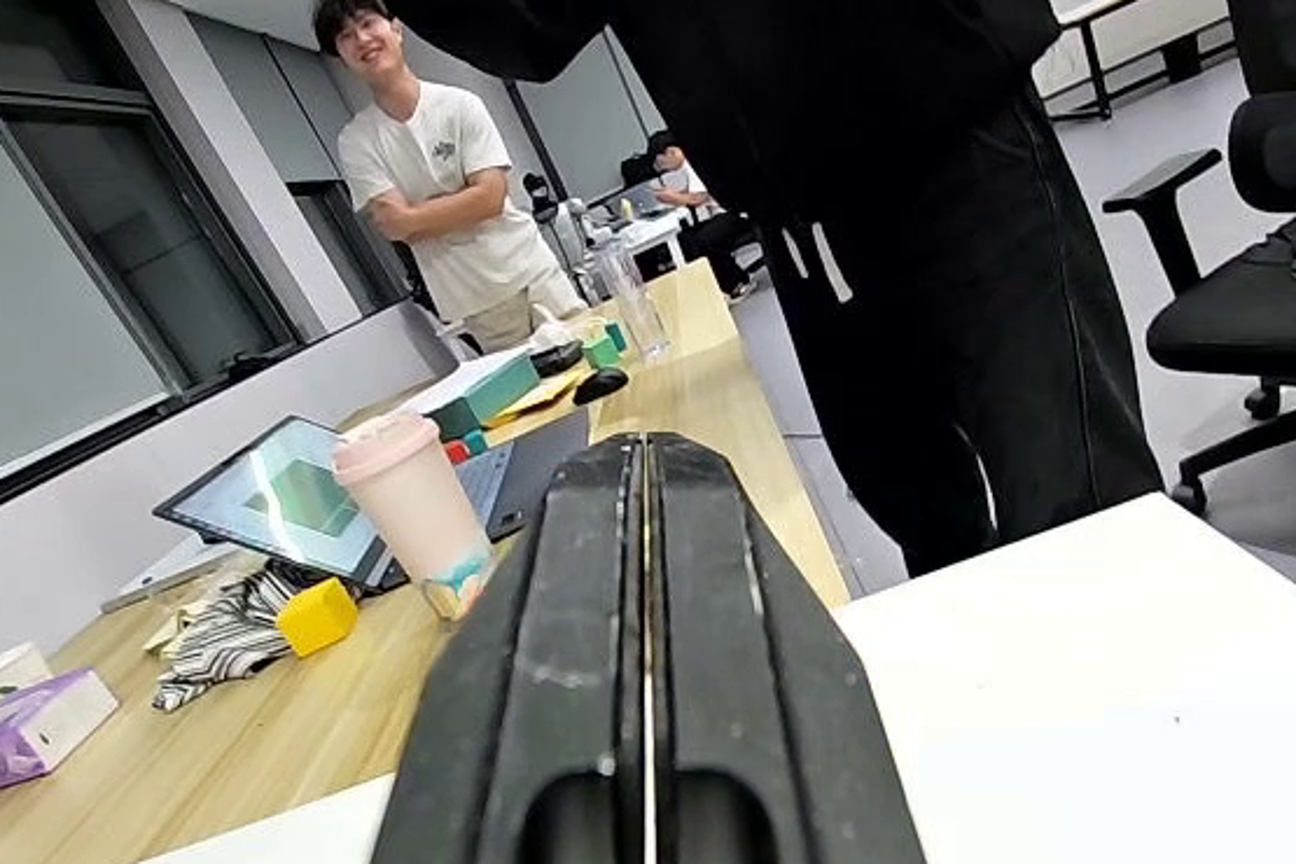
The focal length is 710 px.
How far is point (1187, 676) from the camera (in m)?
0.280
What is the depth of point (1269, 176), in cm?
107.5
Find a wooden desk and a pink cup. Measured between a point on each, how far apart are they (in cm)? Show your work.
Wooden desk: at (152, 774), depth: about 61.3 cm
Pink cup: at (414, 505), depth: about 56.5 cm
Difference across the image: about 33.8 cm
Depth difference = 61.3 - 56.5 = 4.8 cm
Distance = sqrt(difference across the image^2 + depth difference^2) = sqrt(33.8^2 + 4.8^2) = 34.1 cm
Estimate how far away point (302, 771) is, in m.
0.519
